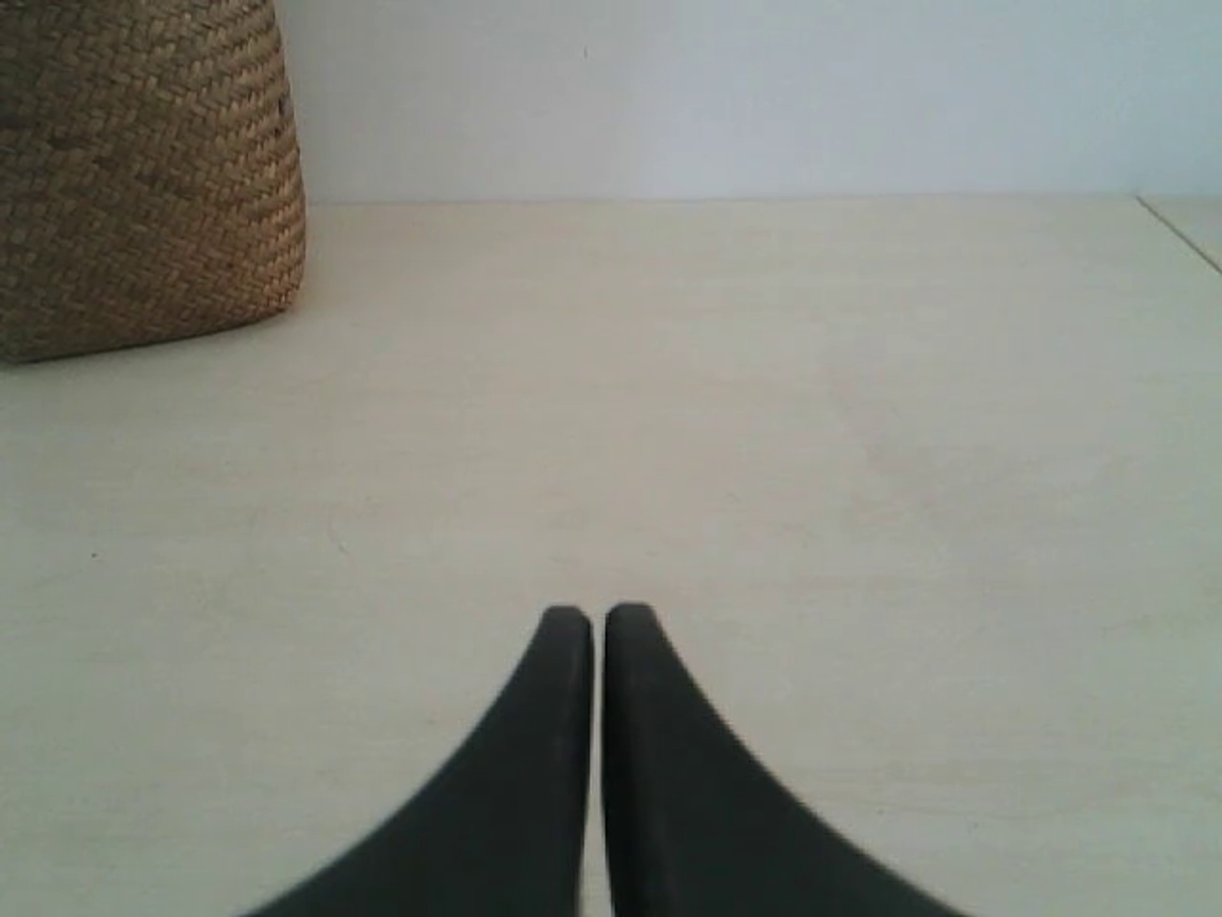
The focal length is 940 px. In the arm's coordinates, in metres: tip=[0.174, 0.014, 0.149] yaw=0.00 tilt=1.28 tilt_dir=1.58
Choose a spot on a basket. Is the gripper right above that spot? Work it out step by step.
Basket: at (144, 172)
Spot straight below the gripper: below the image
Gap right in the image ≈ -0.219 m
Gap up in the image ≈ 0.354 m
Image right, in the arm's axes = (cos(yaw), sin(yaw)) = (cos(0.00), sin(0.00)) = (1.000, 0.000)
Image up, in the arm's axes = (-sin(yaw), cos(yaw)) = (0.000, 1.000)
Move = gap right * image right + gap up * image up = -0.219 * (1.000, 0.000) + 0.354 * (0.000, 1.000) = (-0.219, 0.354) m
New position = tip + move = (0.174, 0.014) + (-0.219, 0.354) = (-0.045, 0.368) m
Length of the move = sqrt((-0.219)^2 + 0.354^2) = 0.416 m
Lined up (within 0.02 m)? 0.416 >= 0.02, so no
